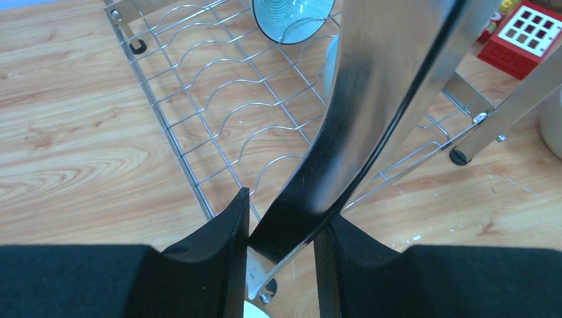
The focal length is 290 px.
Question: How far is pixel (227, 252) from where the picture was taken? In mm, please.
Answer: Around 73 millimetres.

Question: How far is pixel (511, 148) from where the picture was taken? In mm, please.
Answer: Around 331 millimetres.

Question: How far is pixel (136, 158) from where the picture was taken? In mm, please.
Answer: Around 347 millimetres.

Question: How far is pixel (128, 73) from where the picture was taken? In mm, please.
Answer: Around 403 millimetres.

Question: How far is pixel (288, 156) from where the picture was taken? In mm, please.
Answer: Around 339 millimetres.

